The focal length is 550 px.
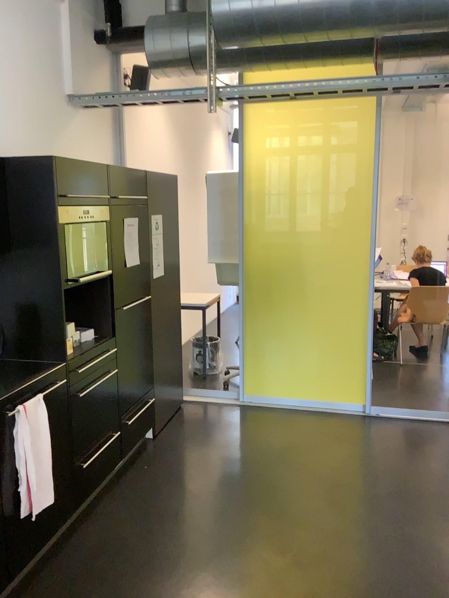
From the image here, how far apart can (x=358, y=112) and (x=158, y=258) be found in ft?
5.94

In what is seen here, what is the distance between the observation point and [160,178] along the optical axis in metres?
3.81

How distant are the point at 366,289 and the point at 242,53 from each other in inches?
76.8

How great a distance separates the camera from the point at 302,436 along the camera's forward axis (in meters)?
3.91

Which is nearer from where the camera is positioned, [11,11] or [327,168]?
[11,11]

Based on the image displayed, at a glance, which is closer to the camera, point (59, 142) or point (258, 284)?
point (59, 142)

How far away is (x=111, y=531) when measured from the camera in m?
2.78

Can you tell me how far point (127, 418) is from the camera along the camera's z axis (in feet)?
11.4

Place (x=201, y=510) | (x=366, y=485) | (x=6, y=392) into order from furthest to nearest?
(x=366, y=485) > (x=201, y=510) > (x=6, y=392)

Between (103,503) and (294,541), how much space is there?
107 centimetres

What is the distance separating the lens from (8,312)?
2.69 m

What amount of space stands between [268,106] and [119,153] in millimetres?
1273

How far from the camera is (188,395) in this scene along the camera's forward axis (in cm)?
461

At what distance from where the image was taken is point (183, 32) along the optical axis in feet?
11.7

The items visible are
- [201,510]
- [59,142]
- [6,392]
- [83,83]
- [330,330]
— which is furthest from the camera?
[330,330]

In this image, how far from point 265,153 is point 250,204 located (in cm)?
41

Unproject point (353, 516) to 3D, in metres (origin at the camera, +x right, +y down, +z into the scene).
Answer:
(0.68, 1.15, 2.92)

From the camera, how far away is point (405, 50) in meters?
3.32

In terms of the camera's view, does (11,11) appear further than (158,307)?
No

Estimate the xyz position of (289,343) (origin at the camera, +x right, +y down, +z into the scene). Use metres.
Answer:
(0.53, 0.36, 4.46)

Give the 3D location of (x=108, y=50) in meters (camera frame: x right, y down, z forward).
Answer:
(-0.91, -1.96, 4.27)

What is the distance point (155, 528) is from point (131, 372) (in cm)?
108

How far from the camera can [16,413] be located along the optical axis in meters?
2.22
